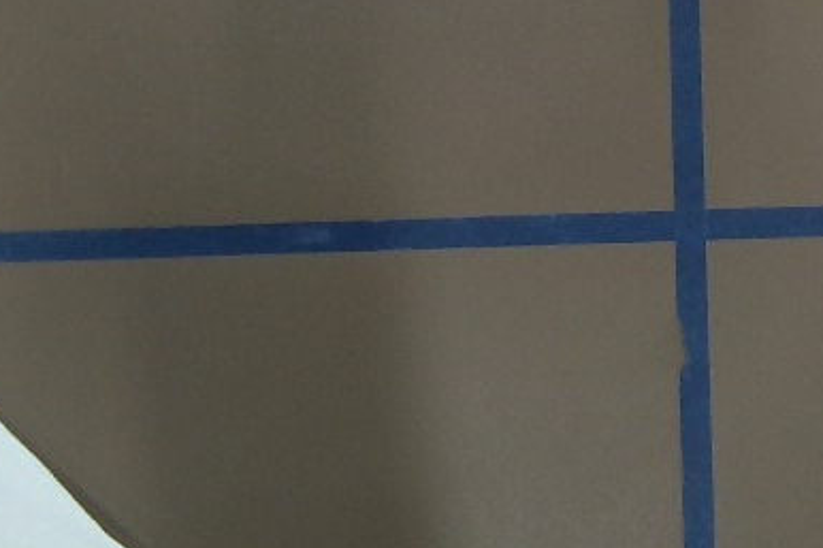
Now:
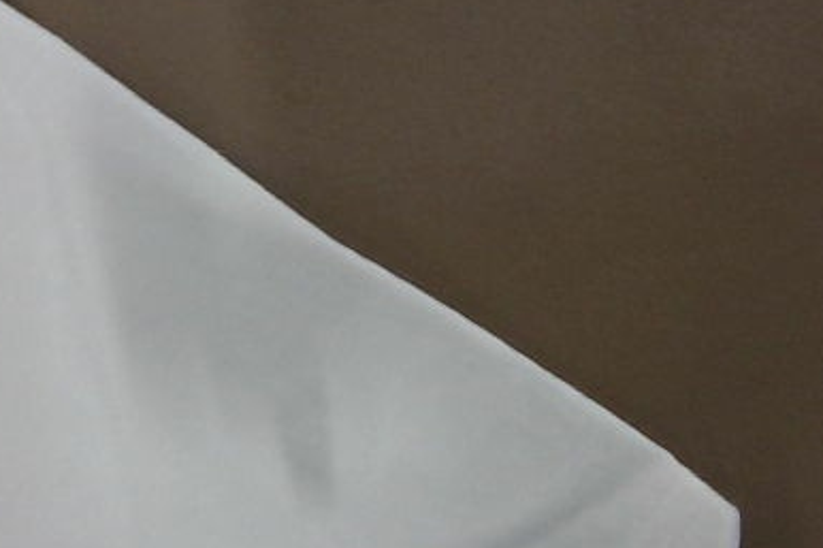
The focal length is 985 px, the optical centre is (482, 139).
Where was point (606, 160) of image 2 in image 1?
[273, 510]
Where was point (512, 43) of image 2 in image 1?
[230, 433]
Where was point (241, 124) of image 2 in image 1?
[59, 453]
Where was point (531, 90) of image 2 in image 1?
[236, 462]
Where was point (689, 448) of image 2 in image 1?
out of view
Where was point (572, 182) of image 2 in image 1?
[251, 519]
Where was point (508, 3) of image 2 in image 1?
[231, 409]
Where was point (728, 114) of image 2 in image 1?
[347, 494]
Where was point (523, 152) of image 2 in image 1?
[226, 497]
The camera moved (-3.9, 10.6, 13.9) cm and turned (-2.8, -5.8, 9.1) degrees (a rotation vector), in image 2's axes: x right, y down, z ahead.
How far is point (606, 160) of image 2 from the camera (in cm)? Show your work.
Match in image 1: (273, 510)
Lens distortion: small
With the camera's turn undone = (273, 510) rotated by (2.8, 5.8, -9.1) degrees = (433, 471)
Disparity in y = 471 - 160 = 311 px
Pixels from centre = 471 - 139 = 332 px
Depth = (focal length · move down - pixels from centre · move ahead) / disparity = (985 · 10.6 - 332 · 13.9) / 311 = (10441 - 4614.8) / 311 = 5826.2 / 311 = 18.7 cm
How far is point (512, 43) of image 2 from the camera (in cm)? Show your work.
Match in image 1: (230, 433)
Lens distortion: small
With the camera's turn undone = (230, 433) rotated by (2.8, 5.8, -9.1) degrees = (380, 404)
Disparity in y = 404 - 43 = 361 px
Pixels from centre = 404 - 139 = 265 px
Depth = (focal length · move down - pixels from centre · move ahead) / disparity = (985 · 10.6 - 265 · 13.9) / 361 = (10441 - 3683.5) / 361 = 6757.5 / 361 = 18.7 cm
